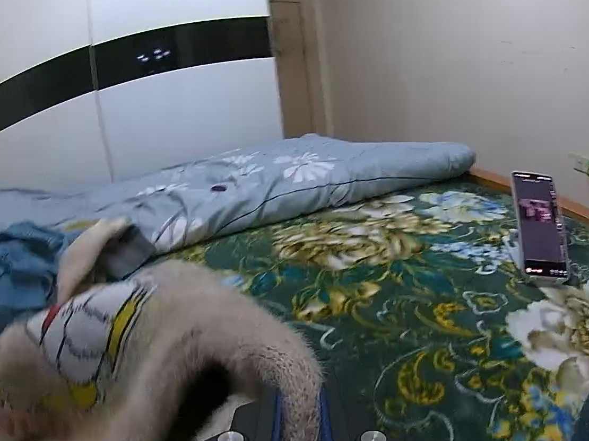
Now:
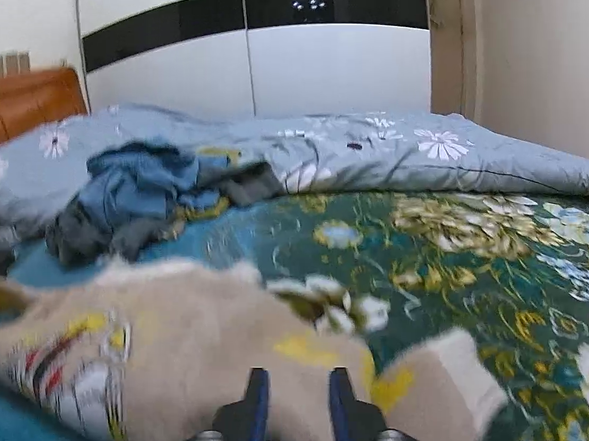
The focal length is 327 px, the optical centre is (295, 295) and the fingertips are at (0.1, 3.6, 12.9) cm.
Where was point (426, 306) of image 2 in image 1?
[343, 333]
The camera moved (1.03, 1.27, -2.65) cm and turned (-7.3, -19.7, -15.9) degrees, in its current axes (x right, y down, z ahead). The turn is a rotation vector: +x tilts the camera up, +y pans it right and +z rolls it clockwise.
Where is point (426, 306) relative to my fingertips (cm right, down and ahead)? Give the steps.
Match in image 1: (343, 333)
Lens distortion: too large to triangulate
Depth ~ 32.4 cm
Right of the camera ~ 13.7 cm
Down from the camera ~ 1.1 cm
Offset = (right, down, depth) - fingertips = (13.7, 1.1, 32.4) - (0.1, 3.6, 12.9) = (13.6, -2.5, 19.5) cm
Would the fingertips close on that exact spot? no
